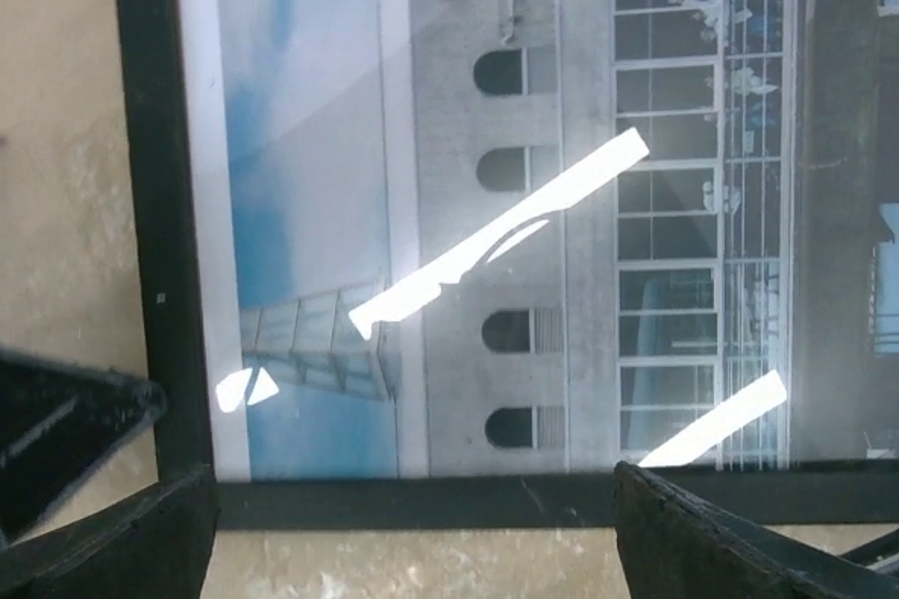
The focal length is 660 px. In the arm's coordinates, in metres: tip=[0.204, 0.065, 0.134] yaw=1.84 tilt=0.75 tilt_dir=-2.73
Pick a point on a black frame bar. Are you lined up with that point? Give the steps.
Black frame bar: pixel (846, 492)
Spot straight below the gripper: (453, 415)
Gap right in the image ≈ 0.145 m
Gap up in the image ≈ -0.027 m
Image right, in the arm's axes = (cos(yaw), sin(yaw)) = (cos(1.84), sin(1.84)) = (-0.266, 0.964)
Image up, in the arm's axes = (-sin(yaw), cos(yaw)) = (-0.964, -0.266)
Move = gap right · image right + gap up · image up = 0.145 · (-0.266, 0.964) + (-0.027) · (-0.964, -0.266) = (-0.013, 0.147) m
Goal = tip + move = (0.204, 0.065) + (-0.013, 0.147) = (0.191, 0.212) m
Distance to move = √((-0.013)² + 0.147²) = 0.148 m
Lined up (within 0.02 m)? 0.148 ≥ 0.02, so no
